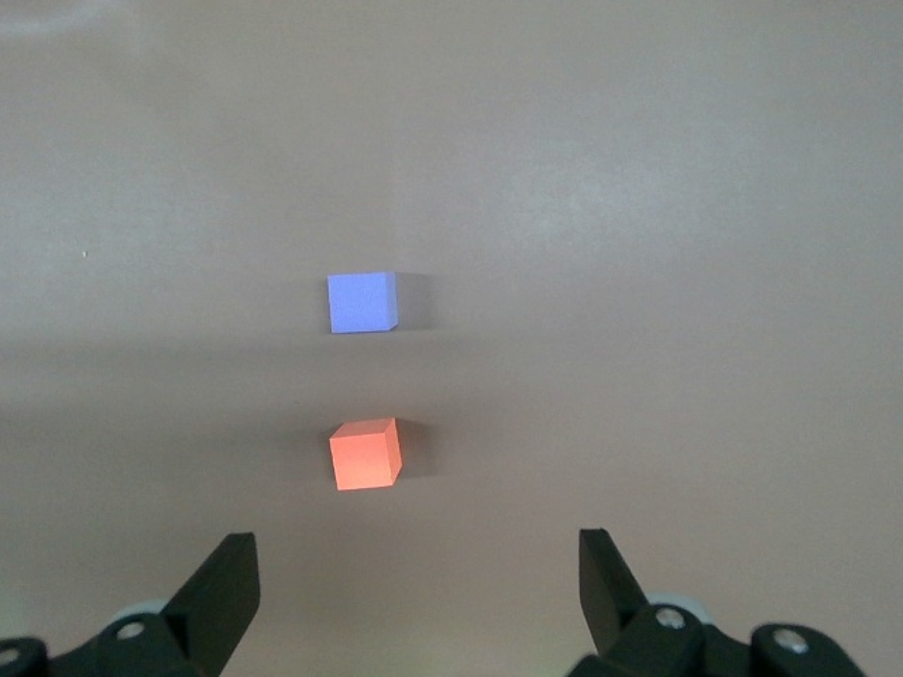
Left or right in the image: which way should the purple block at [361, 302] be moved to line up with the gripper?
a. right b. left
a
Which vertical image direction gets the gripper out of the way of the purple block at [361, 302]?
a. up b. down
b
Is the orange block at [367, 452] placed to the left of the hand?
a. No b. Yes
b
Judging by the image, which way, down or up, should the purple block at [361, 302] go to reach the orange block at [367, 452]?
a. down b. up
a
